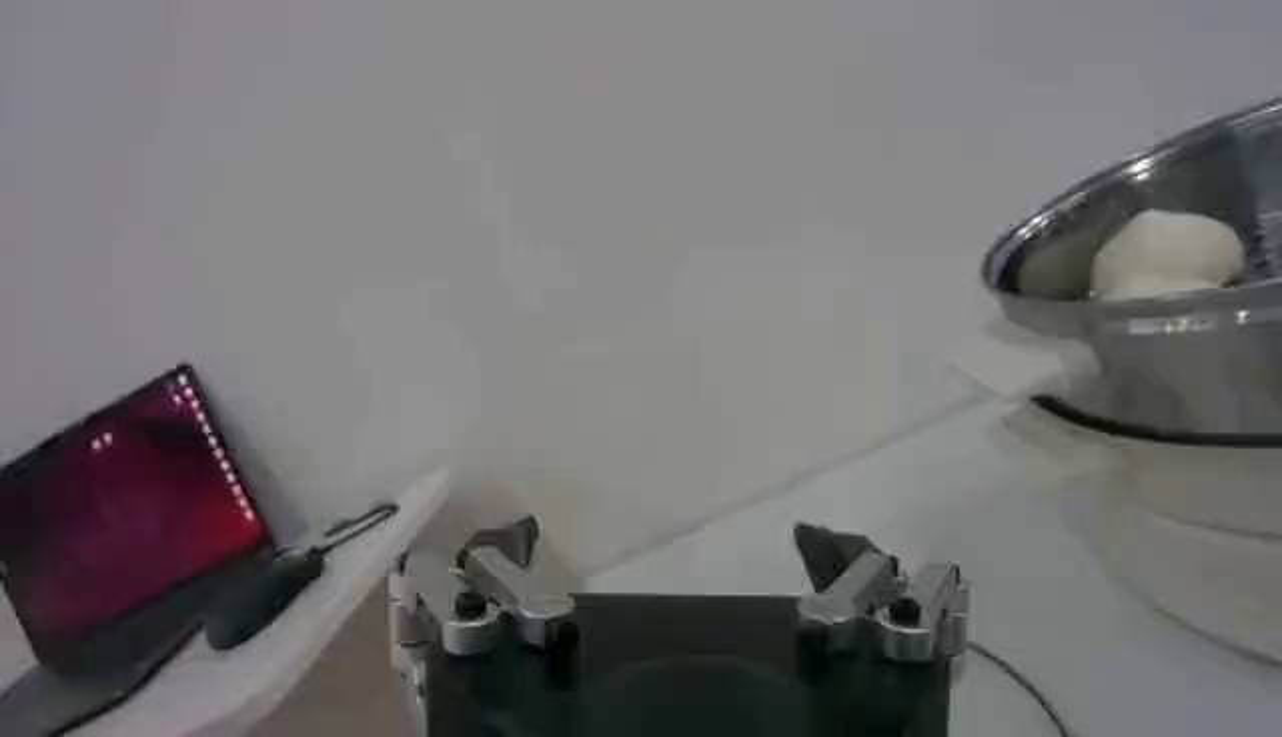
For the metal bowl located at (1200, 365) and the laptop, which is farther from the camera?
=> Looks like the laptop.
